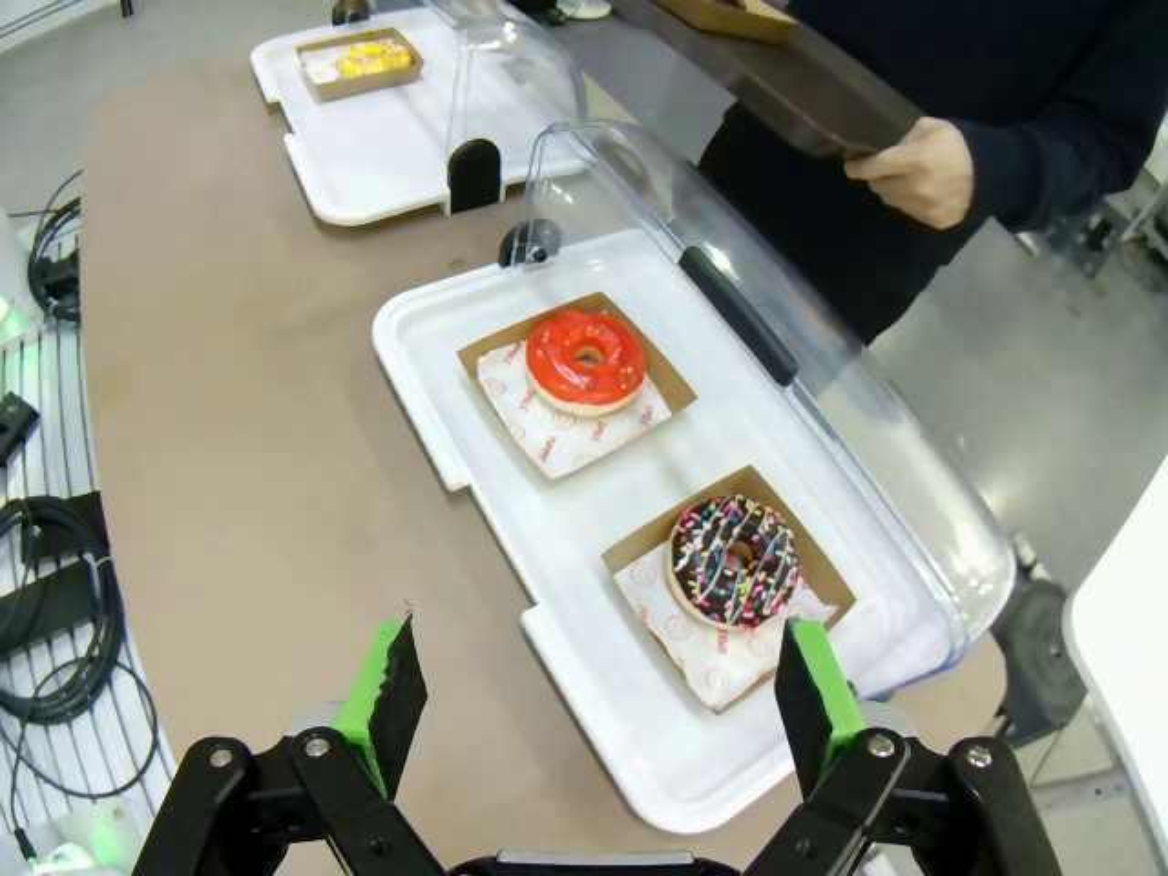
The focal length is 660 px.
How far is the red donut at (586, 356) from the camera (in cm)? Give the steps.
Physical size ~ 9.1 cm
Opposite edges: (526, 363), (645, 363)
Size in pixels = 645 - 526 = 119 px
Depth = focal length * physical size / size in pixels = 660 * 9.1 / 119 = 50.5 cm
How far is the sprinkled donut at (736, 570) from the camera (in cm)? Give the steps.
Physical size ~ 9.1 cm
Opposite edges: (734, 495), (734, 626)
Size in pixels = 626 - 495 = 131 px
Depth = focal length * physical size / size in pixels = 660 * 9.1 / 131 = 45.8 cm
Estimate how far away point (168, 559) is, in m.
0.40
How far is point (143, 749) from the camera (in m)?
0.45
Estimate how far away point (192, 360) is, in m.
0.49
